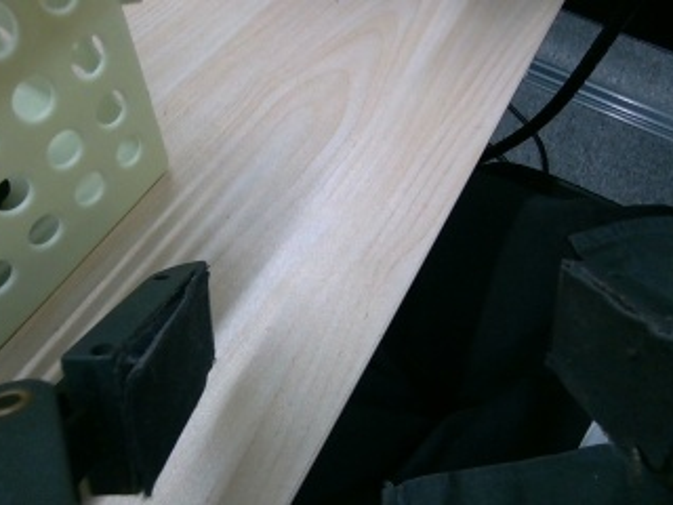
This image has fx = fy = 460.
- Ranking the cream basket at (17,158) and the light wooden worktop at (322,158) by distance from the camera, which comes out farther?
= light wooden worktop
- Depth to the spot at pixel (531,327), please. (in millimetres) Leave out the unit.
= 247
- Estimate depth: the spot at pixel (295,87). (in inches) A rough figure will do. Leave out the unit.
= 7
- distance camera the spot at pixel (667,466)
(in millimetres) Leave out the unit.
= 63
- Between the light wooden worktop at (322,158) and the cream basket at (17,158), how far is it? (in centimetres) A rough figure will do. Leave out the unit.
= 9
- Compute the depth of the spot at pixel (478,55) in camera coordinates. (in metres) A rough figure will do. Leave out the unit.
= 0.19
